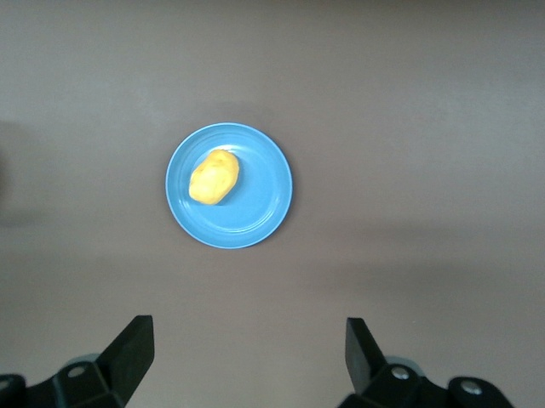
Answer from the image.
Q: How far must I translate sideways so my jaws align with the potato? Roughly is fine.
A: Best guess: 73 millimeters left.
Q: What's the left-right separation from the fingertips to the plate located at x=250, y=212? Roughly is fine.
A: About 24 millimeters left.
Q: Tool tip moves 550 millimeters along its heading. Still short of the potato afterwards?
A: no
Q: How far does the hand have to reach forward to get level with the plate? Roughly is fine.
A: That'd be 376 millimeters.
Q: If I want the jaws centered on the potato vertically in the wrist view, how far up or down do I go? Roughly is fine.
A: About 65 millimeters up.
